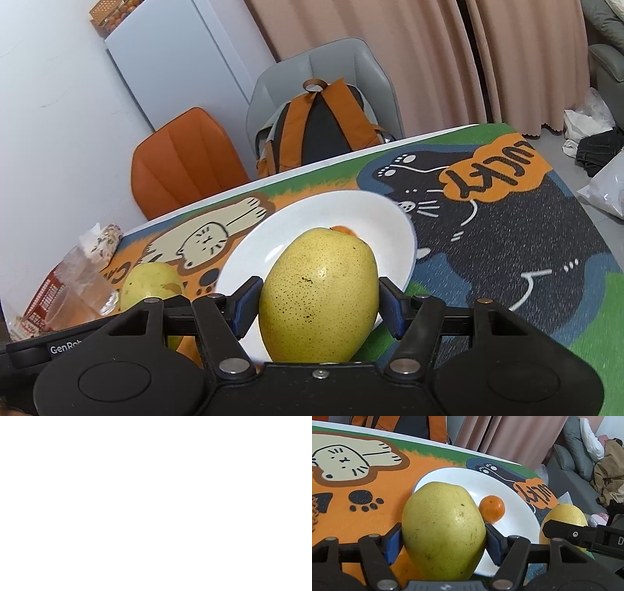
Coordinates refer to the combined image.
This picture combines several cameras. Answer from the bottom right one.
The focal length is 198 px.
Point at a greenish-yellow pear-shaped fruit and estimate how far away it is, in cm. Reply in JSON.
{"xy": [444, 531], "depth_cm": 11.5}
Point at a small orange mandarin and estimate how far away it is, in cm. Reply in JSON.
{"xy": [491, 509], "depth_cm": 29.6}
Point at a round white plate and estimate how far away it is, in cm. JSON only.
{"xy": [516, 505], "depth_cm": 33.1}
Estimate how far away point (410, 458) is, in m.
0.400
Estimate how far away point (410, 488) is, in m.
0.330
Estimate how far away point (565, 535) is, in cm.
15.0
